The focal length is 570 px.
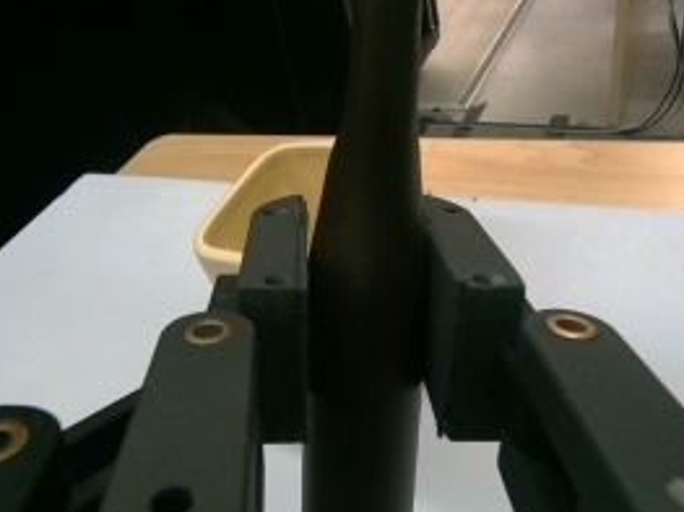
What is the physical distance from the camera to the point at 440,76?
1.978 meters

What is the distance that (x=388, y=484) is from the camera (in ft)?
0.322

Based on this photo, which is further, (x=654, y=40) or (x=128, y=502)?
(x=654, y=40)

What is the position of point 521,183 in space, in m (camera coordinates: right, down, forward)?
(0.130, -0.053, 0.419)

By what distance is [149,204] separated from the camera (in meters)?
0.494

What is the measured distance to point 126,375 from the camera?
13.65 inches

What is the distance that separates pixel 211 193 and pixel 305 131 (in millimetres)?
1082

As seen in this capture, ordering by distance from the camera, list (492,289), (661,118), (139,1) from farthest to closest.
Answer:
(661,118) > (139,1) > (492,289)

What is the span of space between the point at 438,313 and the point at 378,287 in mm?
10

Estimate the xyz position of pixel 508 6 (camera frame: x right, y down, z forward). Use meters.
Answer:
(0.649, -0.979, 2.243)

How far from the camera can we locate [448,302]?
84 mm

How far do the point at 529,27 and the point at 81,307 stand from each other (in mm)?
2062

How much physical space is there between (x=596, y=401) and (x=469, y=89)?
75.53 inches

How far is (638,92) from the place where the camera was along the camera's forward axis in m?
1.585

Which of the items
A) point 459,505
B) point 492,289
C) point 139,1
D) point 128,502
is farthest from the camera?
point 139,1

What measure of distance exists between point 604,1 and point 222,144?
1.985 metres

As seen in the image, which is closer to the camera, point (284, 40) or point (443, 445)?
point (443, 445)

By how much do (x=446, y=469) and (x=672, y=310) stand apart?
0.455 ft

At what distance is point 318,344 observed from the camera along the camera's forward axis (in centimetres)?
9.4

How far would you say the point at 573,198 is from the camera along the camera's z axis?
0.394 metres

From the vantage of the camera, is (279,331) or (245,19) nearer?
(279,331)

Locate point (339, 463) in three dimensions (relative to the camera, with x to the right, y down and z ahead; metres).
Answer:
(-0.001, 0.035, 0.095)

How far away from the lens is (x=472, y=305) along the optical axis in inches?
3.16
